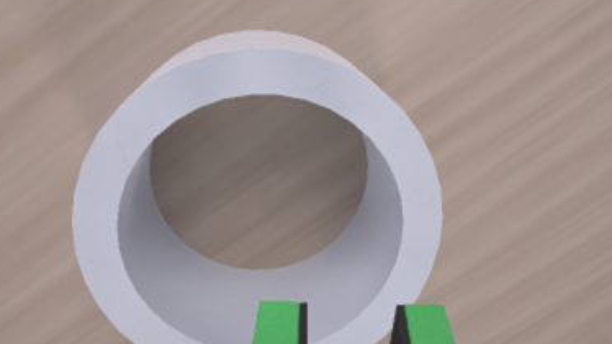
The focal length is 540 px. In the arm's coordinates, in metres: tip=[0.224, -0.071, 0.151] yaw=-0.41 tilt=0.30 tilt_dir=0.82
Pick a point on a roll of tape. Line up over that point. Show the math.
Roll of tape: pixel (220, 298)
Going straight down, the gripper lands at: (308, 192)
Gap right in the image ≈ -0.030 m
Gap up in the image ≈ -0.028 m
Image right, in the arm's axes = (cos(yaw), sin(yaw)) = (cos(-0.41), sin(-0.41)) = (0.917, -0.399)
Image up, in the arm's axes = (-sin(yaw), cos(yaw)) = (0.399, 0.917)
Move = gap right × image right + gap up × image up = -0.030 × (0.917, -0.399) + (-0.028) × (0.399, 0.917) = (-0.039, -0.014) m
Target = tip + move = (0.224, -0.071) + (-0.039, -0.014) = (0.185, -0.085) m
Length of the move = √((-0.039)² + (-0.014)²) = 0.041 m
Lined up to begin with (within 0.02 m)? 0.041 ≥ 0.02, so no
